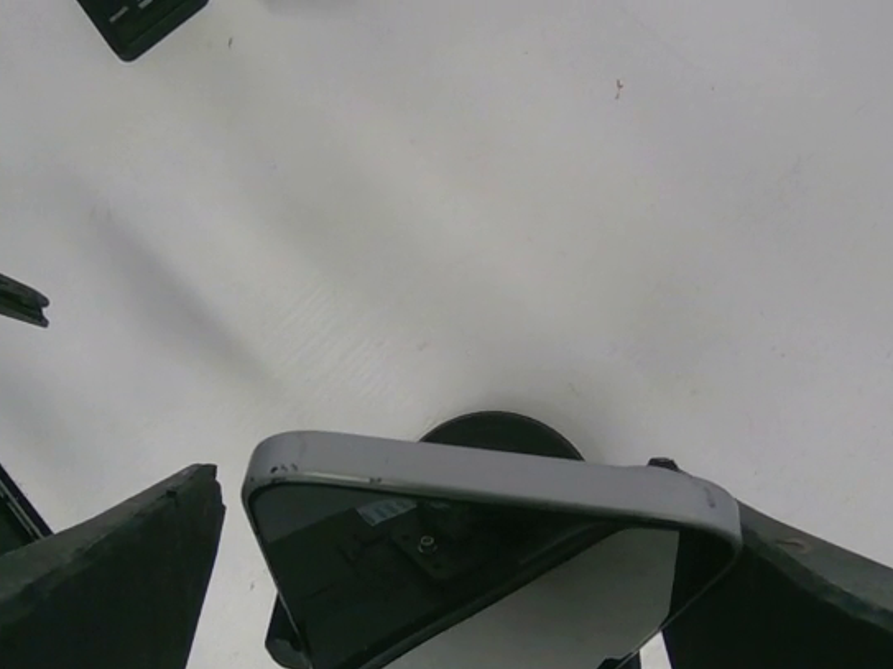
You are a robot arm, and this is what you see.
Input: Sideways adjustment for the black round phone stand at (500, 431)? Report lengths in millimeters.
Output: Just about 35 mm right.
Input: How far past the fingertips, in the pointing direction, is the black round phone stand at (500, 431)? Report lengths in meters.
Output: 0.141 m or so.
